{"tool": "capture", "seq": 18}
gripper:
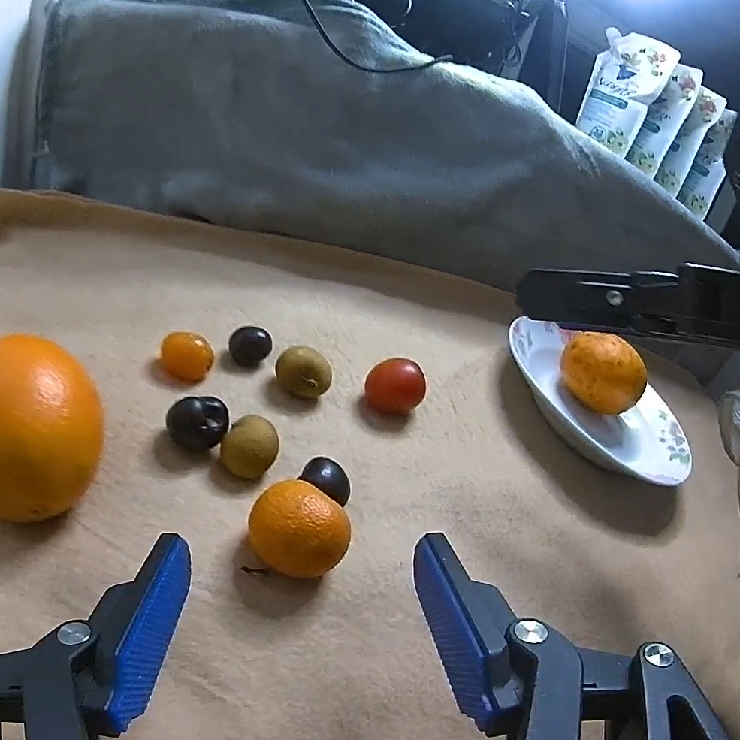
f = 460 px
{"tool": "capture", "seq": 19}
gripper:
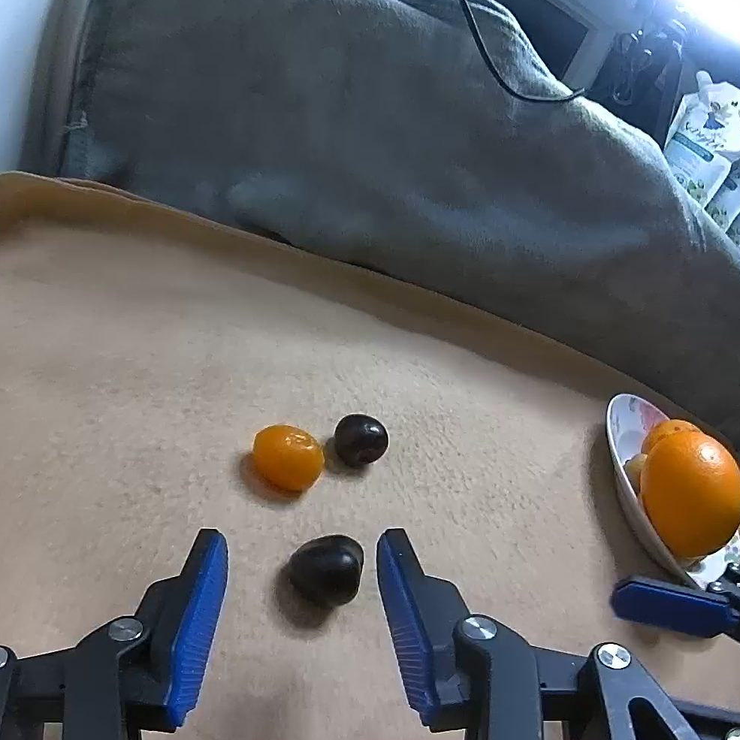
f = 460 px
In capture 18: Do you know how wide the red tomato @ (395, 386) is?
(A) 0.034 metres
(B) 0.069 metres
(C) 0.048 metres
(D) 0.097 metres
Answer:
(A) 0.034 metres
